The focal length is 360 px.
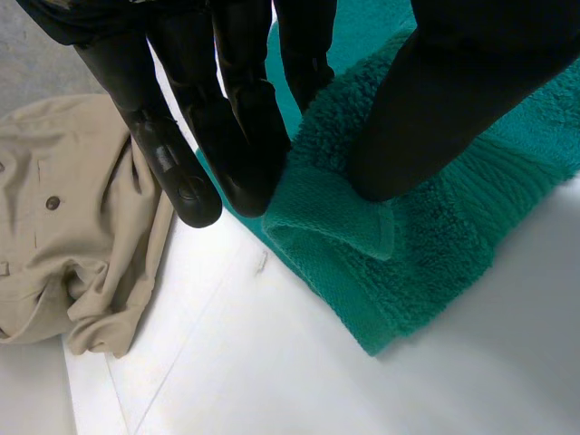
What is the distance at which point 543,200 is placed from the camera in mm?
147

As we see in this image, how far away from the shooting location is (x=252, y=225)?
254 millimetres

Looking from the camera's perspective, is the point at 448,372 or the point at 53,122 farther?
the point at 53,122

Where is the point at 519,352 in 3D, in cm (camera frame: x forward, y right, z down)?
(13.8, 9.0, 5.2)

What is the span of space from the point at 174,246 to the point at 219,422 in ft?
0.509

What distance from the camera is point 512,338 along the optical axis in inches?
5.52

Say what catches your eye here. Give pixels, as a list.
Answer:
- towel [435, 236]

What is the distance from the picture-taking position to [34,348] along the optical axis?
1.293 ft

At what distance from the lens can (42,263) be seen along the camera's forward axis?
0.298m

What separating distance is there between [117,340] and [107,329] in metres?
0.013

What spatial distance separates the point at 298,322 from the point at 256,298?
0.039m

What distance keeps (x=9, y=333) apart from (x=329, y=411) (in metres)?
0.330

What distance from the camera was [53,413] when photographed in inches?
13.74

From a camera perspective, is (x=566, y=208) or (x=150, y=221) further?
(x=150, y=221)

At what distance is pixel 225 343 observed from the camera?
9.47 inches

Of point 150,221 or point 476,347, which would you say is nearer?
point 476,347

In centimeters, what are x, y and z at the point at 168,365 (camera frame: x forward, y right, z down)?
(27.3, -9.5, 11.2)

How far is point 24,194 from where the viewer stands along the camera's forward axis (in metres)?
0.396
